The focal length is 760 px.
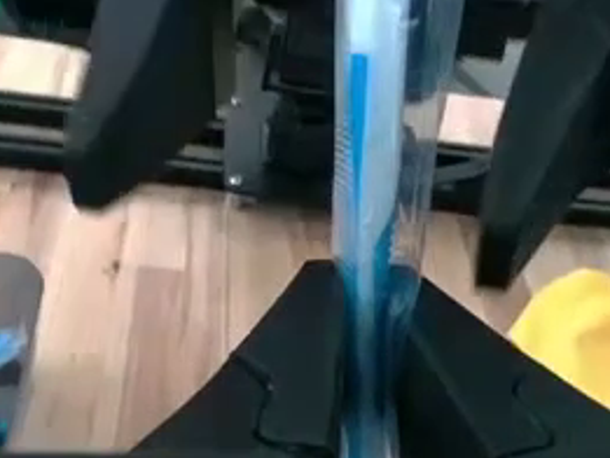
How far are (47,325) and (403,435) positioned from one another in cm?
43.4

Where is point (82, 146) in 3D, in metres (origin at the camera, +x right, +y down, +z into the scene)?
(-0.027, -0.010, 0.091)

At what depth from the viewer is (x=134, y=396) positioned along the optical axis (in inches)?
18.11

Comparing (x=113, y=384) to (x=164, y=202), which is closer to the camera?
(x=113, y=384)

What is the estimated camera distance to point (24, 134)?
59.5 cm

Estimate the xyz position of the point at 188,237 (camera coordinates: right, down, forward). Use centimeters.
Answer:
(-8.7, 0.6, 56.5)

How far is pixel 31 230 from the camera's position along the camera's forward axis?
1.773 feet

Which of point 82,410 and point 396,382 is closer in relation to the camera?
point 396,382

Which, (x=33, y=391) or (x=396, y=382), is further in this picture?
(x=33, y=391)

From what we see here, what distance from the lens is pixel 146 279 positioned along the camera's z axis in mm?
529

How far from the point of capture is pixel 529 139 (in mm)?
88

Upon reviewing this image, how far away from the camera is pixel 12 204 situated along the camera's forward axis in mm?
553

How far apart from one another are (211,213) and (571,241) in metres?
0.30

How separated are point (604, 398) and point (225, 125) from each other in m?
0.35

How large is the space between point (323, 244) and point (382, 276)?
49.4cm

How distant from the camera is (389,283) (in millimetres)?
95

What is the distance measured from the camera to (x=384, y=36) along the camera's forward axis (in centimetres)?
9.0
